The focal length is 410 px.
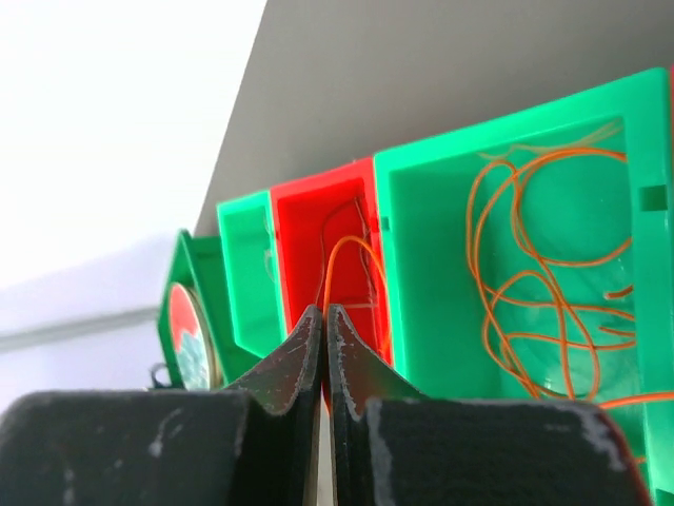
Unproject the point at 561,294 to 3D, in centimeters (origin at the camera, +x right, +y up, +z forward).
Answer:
(11.6, -2.0, 21.1)

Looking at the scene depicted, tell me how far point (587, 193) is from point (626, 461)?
7.80 inches

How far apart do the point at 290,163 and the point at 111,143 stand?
286 mm

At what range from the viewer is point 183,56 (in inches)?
19.05

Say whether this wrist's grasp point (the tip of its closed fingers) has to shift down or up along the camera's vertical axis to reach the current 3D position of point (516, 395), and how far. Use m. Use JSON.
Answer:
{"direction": "down", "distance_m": 0.061}

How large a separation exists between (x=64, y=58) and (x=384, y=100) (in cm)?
36.4

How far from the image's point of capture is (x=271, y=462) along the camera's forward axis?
4.1 cm

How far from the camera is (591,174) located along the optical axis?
194 mm

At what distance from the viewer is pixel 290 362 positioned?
9.1 centimetres

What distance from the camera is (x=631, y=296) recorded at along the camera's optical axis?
0.611 feet

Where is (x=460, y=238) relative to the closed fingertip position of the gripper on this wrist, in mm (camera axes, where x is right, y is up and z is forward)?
(74, 30, 84)

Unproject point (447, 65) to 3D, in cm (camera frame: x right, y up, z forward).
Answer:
(6.9, 11.9, 25.7)

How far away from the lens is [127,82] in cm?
48.6

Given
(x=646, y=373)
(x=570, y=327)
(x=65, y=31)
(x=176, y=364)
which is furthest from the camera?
(x=176, y=364)

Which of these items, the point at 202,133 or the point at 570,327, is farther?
the point at 202,133

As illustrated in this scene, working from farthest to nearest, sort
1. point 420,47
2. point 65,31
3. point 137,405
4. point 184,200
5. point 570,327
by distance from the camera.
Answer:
point 184,200
point 65,31
point 420,47
point 570,327
point 137,405

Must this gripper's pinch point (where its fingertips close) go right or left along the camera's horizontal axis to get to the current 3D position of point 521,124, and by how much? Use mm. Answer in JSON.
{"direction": "right", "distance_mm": 68}

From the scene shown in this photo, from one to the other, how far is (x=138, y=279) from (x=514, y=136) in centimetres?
90.9

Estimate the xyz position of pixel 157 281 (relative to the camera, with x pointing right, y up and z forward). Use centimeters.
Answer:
(-41.0, -5.8, 94.0)

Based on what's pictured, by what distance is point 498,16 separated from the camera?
0.23m

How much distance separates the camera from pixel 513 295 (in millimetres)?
235

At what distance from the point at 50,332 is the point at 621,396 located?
1.08m

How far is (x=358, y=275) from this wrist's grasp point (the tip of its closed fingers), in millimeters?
199

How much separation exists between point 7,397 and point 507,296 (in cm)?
102.3

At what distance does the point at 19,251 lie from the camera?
670 mm

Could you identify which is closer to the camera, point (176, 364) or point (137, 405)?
point (137, 405)

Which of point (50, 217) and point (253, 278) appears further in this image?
point (50, 217)
